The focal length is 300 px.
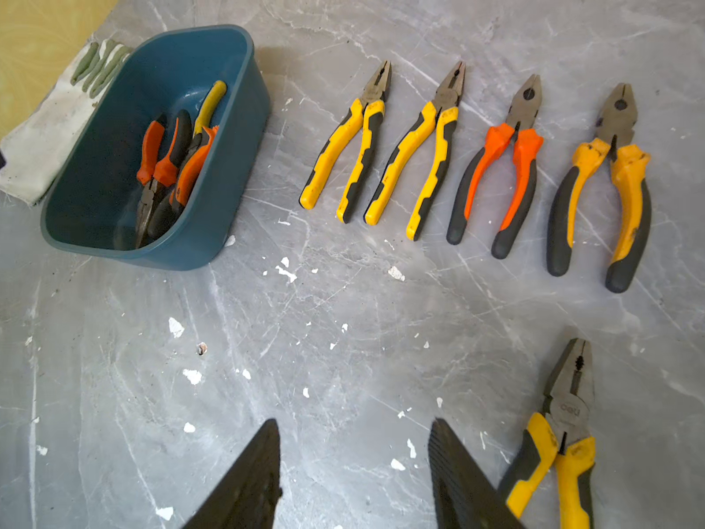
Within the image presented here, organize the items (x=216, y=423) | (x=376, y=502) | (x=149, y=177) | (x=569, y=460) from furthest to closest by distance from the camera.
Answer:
(x=149, y=177) > (x=216, y=423) > (x=376, y=502) > (x=569, y=460)

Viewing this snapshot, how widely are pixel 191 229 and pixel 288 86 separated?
0.687ft

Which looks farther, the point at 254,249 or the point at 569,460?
the point at 254,249

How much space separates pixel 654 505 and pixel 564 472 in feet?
0.17

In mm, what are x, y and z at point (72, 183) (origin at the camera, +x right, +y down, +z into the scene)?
(-264, -71, 275)

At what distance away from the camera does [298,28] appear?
38.4cm

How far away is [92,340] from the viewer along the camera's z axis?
0.28m

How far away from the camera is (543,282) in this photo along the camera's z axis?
0.733 ft

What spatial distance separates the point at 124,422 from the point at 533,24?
1.724 feet

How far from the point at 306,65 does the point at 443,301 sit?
1.003 feet

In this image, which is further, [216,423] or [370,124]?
[370,124]

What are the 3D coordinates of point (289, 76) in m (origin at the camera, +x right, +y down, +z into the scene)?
(-0.076, -0.210, 0.356)

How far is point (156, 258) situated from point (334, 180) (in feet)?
0.55

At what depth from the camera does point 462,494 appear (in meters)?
0.06

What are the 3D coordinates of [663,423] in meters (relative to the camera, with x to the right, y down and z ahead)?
(0.190, 0.091, 0.184)

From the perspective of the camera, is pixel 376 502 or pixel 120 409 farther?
pixel 120 409

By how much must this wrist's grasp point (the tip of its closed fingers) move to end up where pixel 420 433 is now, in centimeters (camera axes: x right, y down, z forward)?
(4.8, 5.7, 11.0)

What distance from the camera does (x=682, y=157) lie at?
0.23 meters

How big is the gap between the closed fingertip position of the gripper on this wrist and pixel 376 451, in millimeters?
133

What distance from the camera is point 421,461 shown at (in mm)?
200

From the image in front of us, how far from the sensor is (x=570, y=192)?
0.22 m

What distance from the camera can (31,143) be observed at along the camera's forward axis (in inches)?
15.66

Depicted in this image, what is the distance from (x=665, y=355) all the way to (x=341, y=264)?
0.747 ft

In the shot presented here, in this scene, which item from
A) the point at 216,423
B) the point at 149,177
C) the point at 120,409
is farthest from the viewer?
the point at 149,177

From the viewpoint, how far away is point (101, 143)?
0.30 m

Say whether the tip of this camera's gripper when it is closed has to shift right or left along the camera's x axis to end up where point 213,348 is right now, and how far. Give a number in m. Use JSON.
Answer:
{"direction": "left", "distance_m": 0.120}

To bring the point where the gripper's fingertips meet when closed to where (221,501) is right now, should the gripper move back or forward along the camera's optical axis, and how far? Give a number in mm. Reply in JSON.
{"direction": "back", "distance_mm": 31}
